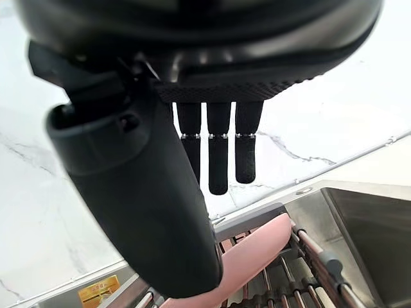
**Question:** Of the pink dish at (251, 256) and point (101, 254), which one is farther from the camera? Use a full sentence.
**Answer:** Of the pair point (101, 254) and the pink dish at (251, 256), the one farther out is point (101, 254).

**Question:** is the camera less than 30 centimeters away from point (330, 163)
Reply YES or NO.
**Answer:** NO

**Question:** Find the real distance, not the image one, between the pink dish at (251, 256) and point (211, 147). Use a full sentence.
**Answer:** A string stretched from the pink dish at (251, 256) to point (211, 147) would measure 9.9 centimeters.

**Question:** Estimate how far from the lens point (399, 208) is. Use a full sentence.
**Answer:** In this image, the depth of point (399, 208) is roughly 15.8 centimeters.

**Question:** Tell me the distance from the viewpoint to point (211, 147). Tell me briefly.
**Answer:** Measured from the camera, point (211, 147) is 14.1 centimeters away.

